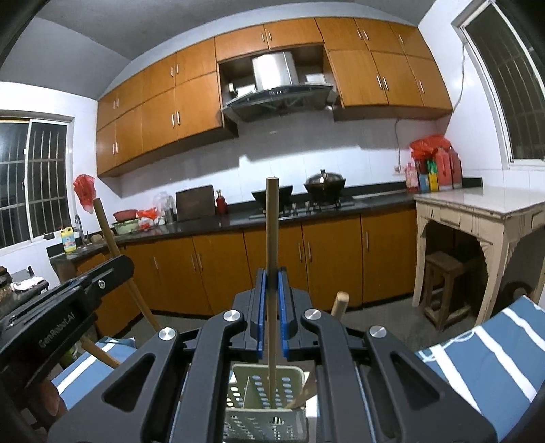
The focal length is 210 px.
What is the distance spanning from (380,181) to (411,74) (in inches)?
40.87

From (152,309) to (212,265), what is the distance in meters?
0.913

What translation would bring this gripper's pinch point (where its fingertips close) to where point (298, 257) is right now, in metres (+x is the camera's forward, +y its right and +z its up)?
(1.186, 0.166, -0.195)

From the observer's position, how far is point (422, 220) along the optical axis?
1043 millimetres

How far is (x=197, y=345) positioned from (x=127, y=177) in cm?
266.6

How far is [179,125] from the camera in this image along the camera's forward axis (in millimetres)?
1471

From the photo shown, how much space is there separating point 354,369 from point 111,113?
2.604 m

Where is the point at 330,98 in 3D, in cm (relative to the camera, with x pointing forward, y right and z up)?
(140.1, 45.7, 96.2)

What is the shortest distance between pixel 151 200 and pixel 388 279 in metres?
2.344

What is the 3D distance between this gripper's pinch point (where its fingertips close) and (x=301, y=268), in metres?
1.243

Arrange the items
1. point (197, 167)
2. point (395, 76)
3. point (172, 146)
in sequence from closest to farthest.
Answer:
point (395, 76) → point (172, 146) → point (197, 167)

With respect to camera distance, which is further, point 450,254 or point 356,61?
point 356,61

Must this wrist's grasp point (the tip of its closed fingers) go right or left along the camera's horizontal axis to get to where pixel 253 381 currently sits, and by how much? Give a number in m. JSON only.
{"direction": "left", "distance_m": 0.023}

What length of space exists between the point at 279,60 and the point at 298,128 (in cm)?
63.7

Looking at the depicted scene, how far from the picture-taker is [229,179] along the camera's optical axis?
1.863 m

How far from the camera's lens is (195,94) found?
1.407 m

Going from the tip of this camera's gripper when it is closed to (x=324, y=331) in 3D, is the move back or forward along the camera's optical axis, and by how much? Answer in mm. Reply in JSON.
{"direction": "back", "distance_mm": 61}

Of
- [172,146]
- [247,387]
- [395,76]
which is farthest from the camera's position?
[172,146]

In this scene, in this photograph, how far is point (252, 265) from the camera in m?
1.366

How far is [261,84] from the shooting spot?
139.8 cm

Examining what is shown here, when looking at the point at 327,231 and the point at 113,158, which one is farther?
the point at 113,158

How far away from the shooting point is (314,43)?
3.990 ft

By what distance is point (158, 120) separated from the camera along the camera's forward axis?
1487 mm

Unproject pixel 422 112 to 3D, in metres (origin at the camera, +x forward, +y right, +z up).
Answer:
(1.317, 1.324, 0.958)

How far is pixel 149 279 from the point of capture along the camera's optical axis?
152.7 centimetres

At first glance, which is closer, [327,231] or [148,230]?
[327,231]

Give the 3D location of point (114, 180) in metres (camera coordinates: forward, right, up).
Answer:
(1.965, -1.893, 0.493)
